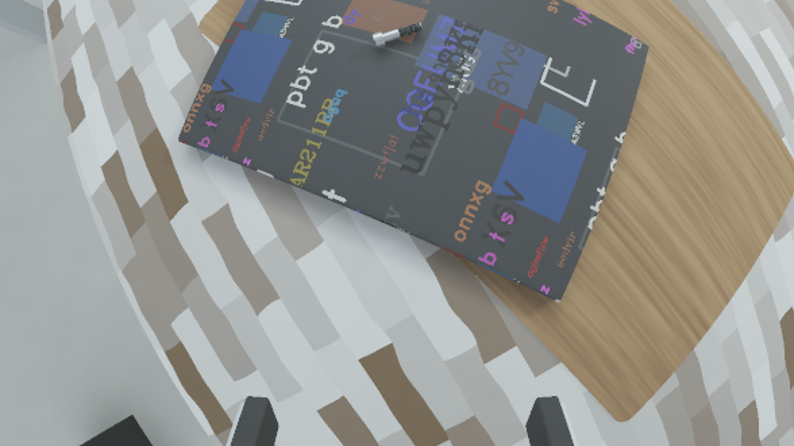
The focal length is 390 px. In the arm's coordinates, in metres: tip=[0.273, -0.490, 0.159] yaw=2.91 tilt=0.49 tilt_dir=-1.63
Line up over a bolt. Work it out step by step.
Bolt: pixel (394, 34)
Going straight down, the gripper lands at: (416, 351)
Error right in the image ≈ -0.007 m
Error up in the image ≈ 0.150 m
Image right, in the arm's axes = (cos(yaw), sin(yaw)) = (cos(2.91), sin(2.91)) = (-0.973, 0.230)
Image up, in the arm's axes = (-sin(yaw), cos(yaw)) = (-0.230, -0.973)
Move = error right · image right + error up · image up = -0.007 · (-0.973, 0.230) + 0.150 · (-0.230, -0.973) = (-0.028, -0.148) m
Target = tip + move = (0.273, -0.490) + (-0.028, -0.148) = (0.245, -0.638) m
Distance to move = √((-0.028)² + (-0.148)²) = 0.151 m
Already lined up (within 0.02 m)? 0.151 ≥ 0.02, so no
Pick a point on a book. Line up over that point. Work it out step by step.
Book: pixel (430, 107)
Going straight down, the gripper lands at: (416, 351)
Error right in the image ≈ 0.008 m
Error up in the image ≈ 0.114 m
Image right, in the arm's axes = (cos(yaw), sin(yaw)) = (cos(2.91), sin(2.91)) = (-0.973, 0.230)
Image up, in the arm's axes = (-sin(yaw), cos(yaw)) = (-0.230, -0.973)
Move = error right · image right + error up · image up = 0.008 · (-0.973, 0.230) + 0.114 · (-0.230, -0.973) = (-0.034, -0.109) m
Target = tip + move = (0.273, -0.490) + (-0.034, -0.109) = (0.239, -0.599) m
Distance to move = √((-0.034)² + (-0.109)²) = 0.114 m
Already lined up (within 0.02 m)? 0.114 ≥ 0.02, so no
